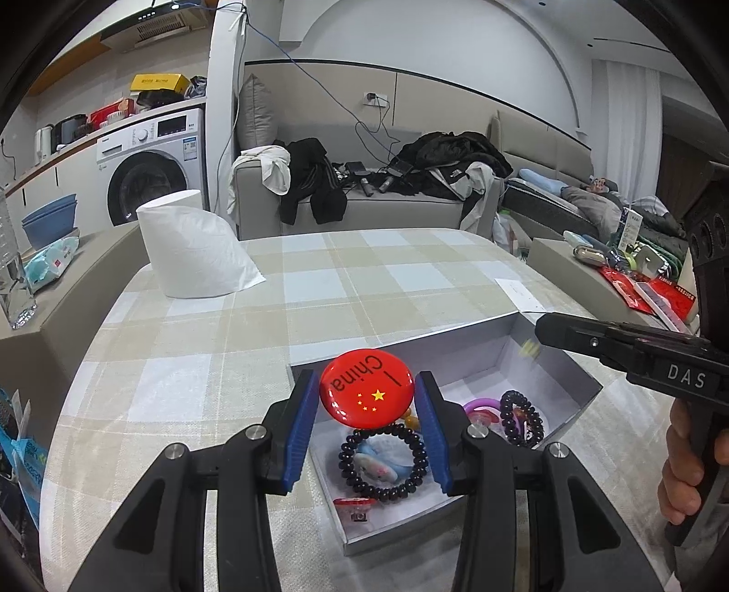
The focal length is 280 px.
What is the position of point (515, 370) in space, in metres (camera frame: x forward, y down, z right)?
(0.214, 0.051, 0.130)

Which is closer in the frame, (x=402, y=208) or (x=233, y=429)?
(x=233, y=429)

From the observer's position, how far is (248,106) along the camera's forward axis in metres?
0.995

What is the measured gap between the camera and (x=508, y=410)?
0.156 m

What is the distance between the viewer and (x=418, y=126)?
1648mm

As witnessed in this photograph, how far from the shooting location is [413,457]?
0.504 ft

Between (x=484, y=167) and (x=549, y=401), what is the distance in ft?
4.606

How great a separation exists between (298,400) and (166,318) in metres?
0.270

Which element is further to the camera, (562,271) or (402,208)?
(402,208)

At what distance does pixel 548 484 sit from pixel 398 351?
12.4 centimetres

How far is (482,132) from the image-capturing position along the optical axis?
1769mm

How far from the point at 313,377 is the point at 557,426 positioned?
0.191 m

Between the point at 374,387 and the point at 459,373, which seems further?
the point at 459,373

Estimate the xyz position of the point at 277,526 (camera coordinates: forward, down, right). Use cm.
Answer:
(12.0, 12.3, -5.0)

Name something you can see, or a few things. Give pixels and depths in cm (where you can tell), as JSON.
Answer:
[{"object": "purple ring", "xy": [478, 402]}, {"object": "open grey box", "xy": [482, 359], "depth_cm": 21.5}, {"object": "white paper roll", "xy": [191, 246], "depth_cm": 28.0}, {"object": "round red China badge", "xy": [367, 389], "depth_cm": 11.8}, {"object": "checked tablecloth", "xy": [345, 292], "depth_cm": 33.6}, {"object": "dark bead bracelet", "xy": [383, 462]}]

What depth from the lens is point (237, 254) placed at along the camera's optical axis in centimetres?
33.2

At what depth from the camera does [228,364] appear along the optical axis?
0.223 m

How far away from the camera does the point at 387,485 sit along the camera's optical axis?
14.2 centimetres
